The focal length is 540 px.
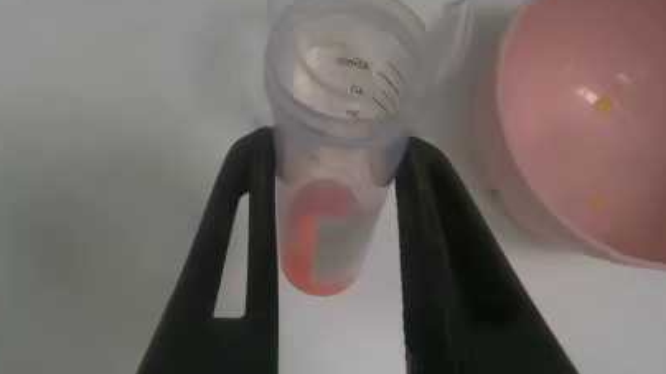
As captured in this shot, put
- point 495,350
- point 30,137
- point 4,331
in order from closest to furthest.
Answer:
1. point 495,350
2. point 4,331
3. point 30,137

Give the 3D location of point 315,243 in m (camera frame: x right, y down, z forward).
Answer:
(-0.005, 0.014, 0.136)

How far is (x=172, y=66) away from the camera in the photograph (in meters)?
0.291

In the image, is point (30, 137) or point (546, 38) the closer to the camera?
point (30, 137)

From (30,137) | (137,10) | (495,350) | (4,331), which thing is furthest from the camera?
(137,10)

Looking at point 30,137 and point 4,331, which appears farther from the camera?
point 30,137

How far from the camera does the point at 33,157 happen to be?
266mm

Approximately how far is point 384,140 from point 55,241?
0.220 m

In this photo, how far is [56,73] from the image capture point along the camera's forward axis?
278 mm

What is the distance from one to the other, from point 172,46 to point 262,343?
25.1 centimetres

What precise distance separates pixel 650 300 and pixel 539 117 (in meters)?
0.120

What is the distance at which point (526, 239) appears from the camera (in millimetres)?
309

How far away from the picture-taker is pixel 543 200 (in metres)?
0.233

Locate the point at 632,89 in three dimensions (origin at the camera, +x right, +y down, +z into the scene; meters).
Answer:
(0.168, -0.055, 0.314)

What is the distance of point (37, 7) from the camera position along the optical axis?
28.4cm

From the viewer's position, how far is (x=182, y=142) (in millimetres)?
283

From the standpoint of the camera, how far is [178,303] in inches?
3.25

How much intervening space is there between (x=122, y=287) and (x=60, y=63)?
0.127 m

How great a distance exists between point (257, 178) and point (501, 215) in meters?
0.227

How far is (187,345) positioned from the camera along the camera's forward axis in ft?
0.252

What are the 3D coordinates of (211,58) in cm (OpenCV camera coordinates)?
(-6.9, -7.3, 29.7)

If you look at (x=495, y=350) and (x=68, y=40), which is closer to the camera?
(x=495, y=350)

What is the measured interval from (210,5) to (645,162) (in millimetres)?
262
